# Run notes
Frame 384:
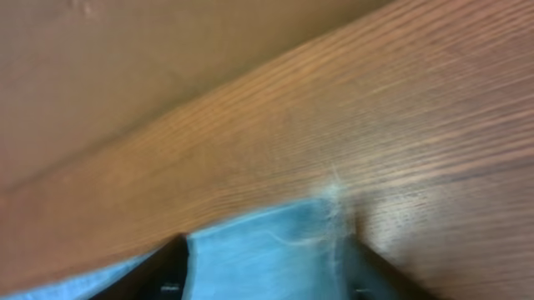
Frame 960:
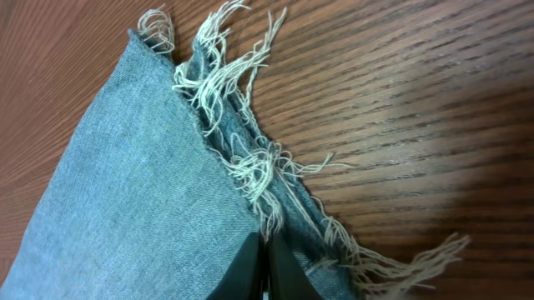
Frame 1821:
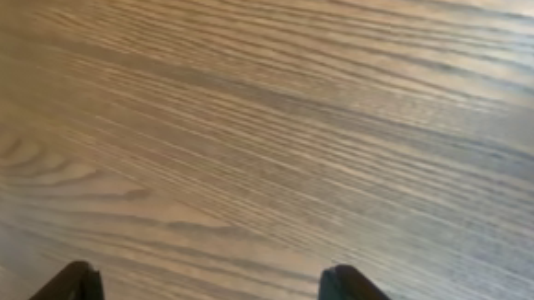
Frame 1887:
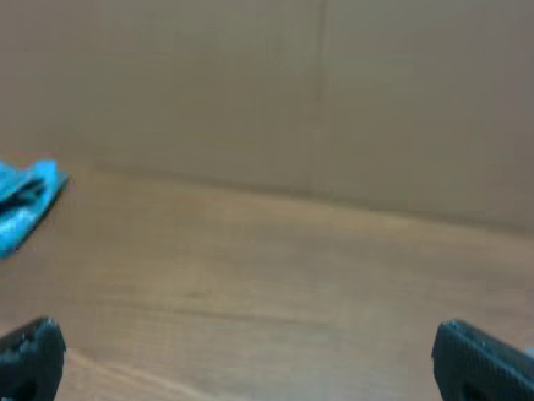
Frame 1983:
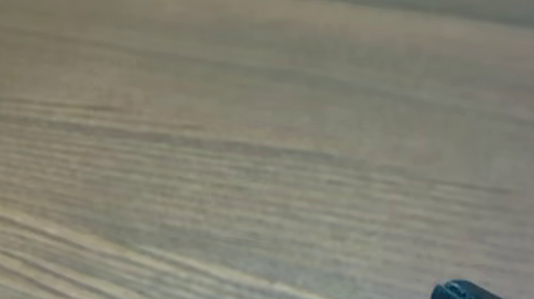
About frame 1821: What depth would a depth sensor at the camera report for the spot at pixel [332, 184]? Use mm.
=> about 346 mm
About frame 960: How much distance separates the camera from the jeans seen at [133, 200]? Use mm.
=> about 159 mm
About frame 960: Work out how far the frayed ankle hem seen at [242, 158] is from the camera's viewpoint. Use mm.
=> about 112 mm
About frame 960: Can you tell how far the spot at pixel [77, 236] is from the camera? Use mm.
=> about 204 mm
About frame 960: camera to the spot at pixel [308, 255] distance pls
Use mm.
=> about 101 mm
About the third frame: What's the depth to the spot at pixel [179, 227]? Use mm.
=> about 409 mm
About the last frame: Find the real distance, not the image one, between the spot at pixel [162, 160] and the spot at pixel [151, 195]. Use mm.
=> about 35 mm
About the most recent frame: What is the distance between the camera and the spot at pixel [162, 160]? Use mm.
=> about 393 mm
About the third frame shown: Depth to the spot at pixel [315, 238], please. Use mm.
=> about 358 mm
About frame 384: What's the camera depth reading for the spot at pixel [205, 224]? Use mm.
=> about 268 mm
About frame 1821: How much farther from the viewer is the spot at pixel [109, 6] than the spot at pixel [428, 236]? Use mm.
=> about 85 mm
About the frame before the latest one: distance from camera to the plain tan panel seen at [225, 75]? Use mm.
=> about 618 mm
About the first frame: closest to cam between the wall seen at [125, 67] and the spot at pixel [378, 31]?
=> the spot at pixel [378, 31]
